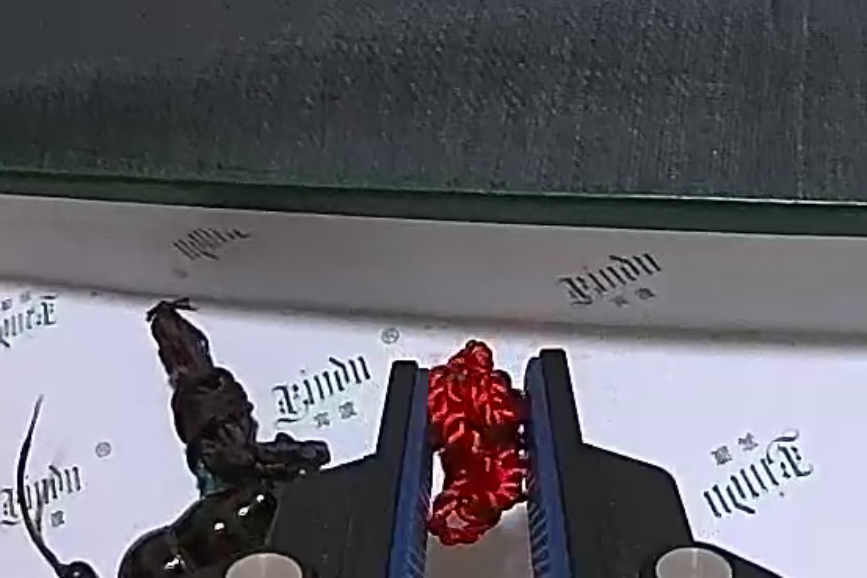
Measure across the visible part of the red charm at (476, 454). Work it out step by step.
Physical size ~ 2.6 cm
Endpoints: (475, 342), (478, 539)
Apparent size = sqrt((478 - 475)**2 + (539 - 342)**2) = 197 px
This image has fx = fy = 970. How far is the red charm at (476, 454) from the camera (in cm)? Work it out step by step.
Distance = focal length * physical size / apparent size = 970 * 2.6 / 197 = 12.8 cm
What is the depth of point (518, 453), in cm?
11.9
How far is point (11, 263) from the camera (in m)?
0.190
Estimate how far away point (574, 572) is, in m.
0.081
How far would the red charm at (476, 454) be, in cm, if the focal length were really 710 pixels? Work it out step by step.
Distance = focal length * physical size / apparent size = 710 * 2.6 / 197 = 9.4 cm
